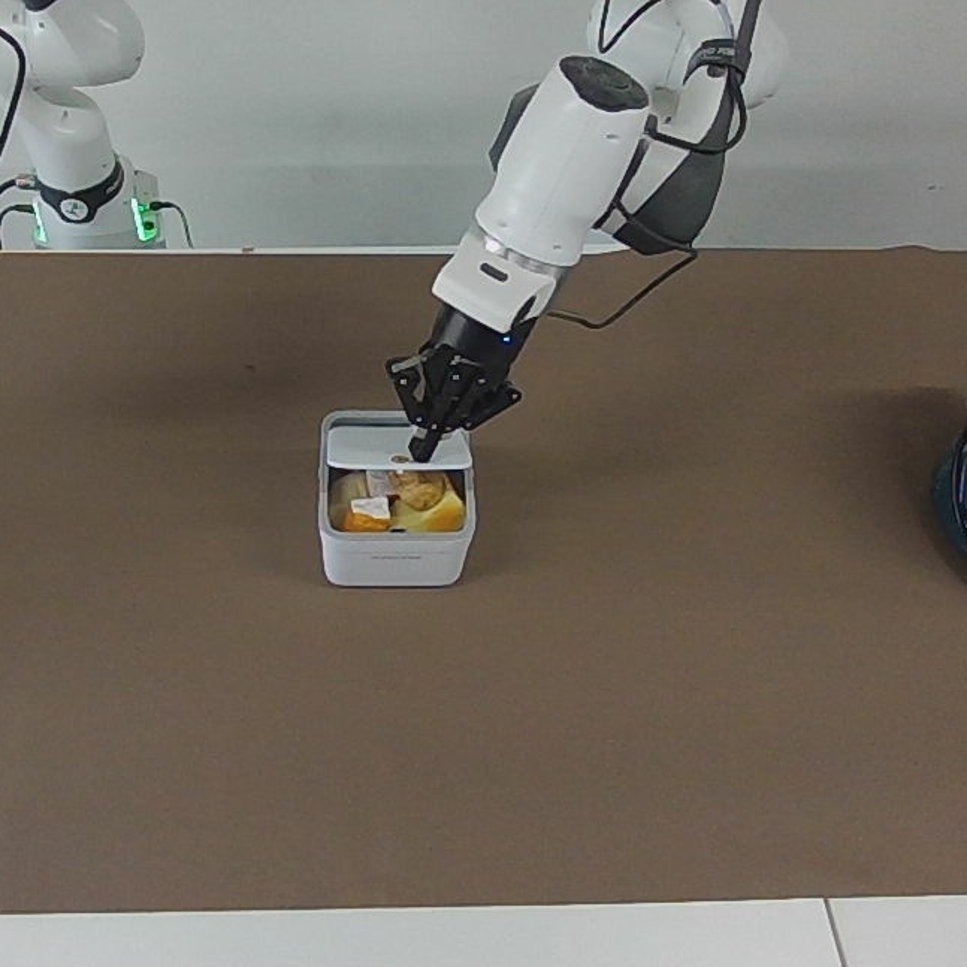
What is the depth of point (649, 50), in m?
1.138
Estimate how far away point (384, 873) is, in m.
0.796
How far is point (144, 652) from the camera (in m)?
0.909
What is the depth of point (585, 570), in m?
0.974
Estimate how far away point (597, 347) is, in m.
1.164
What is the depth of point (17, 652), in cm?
90.5
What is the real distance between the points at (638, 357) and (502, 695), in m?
0.479
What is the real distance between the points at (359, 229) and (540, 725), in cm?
139.4
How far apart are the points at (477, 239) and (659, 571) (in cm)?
46.8
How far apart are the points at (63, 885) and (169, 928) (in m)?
0.100
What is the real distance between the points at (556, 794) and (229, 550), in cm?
40.5
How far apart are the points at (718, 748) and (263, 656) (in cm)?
44.3
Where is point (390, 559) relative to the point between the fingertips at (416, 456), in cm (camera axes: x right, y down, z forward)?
-2.2, 10.2, 5.6
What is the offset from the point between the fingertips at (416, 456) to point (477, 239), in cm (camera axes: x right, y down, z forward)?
3.9, -16.7, -14.2
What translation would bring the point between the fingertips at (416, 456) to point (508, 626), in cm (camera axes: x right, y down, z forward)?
9.9, 17.6, 10.1
